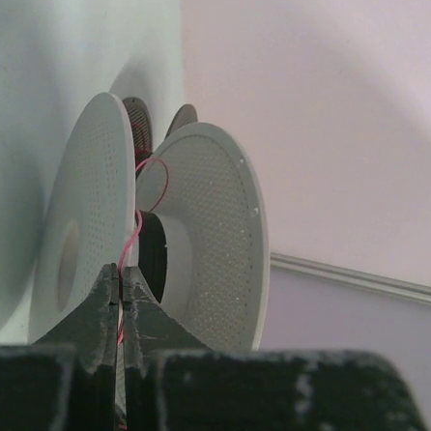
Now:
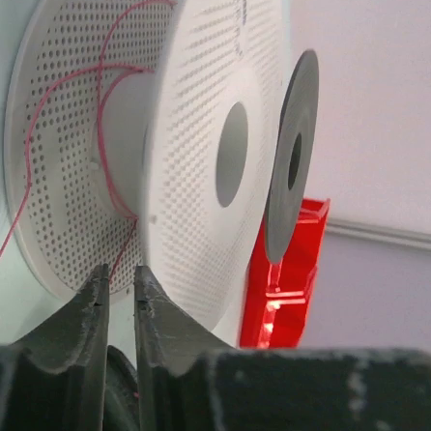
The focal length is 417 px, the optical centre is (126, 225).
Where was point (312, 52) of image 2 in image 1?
[190, 107]
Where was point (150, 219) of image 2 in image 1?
moved
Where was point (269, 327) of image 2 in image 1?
hidden
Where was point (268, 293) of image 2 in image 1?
hidden
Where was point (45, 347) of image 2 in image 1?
on the gripper
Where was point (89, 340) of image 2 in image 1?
on the gripper
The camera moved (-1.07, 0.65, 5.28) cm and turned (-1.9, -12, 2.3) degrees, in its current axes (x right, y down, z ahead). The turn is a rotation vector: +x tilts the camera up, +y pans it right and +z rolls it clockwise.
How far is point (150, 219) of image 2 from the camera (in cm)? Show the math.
In image 1: it moved, so can't triangulate
Depth ≈ 14.4 cm
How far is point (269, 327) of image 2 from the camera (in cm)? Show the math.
In image 1: hidden, so can't triangulate
Depth ≈ 61.5 cm
